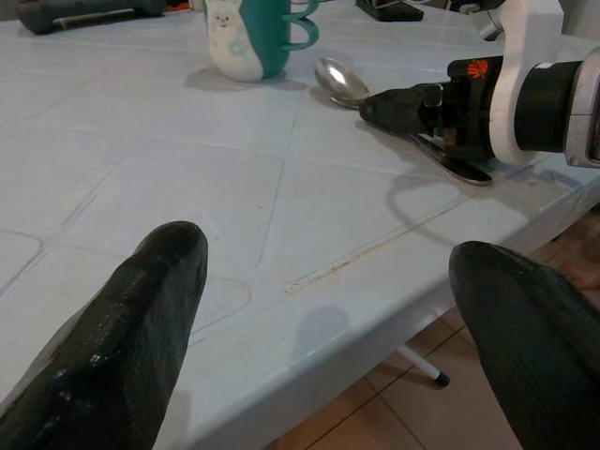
**Question:** Give the depth of point (279, 341) relative to the camera. I need it in centimetres.
**Answer:** Roughly 14.9 cm

**Question:** Tell me if point (346, 287) is nearer to the camera than 33 cm. Answer yes or no.
**Answer:** Yes

**Question:** Next: depth of point (72, 97) minus depth of point (356, 344). I need it in centimetres.
**Answer:** Roughly 19.1 cm

**Question:** how far apart point (42, 331) and point (72, 97)
I need it in centimetres.
**Answer:** Roughly 27.0 cm

**Question:** point (42, 331) vs point (562, 217), which is further away
**Answer:** Point (562, 217)

**Question:** Range to point (526, 226) in centimetres?
**Answer:** Roughly 20.4 cm

**Question:** How far would I have to move to get from point (279, 341) to point (356, 344) in a straight line in centimetres?
**Answer:** Roughly 3.1 cm

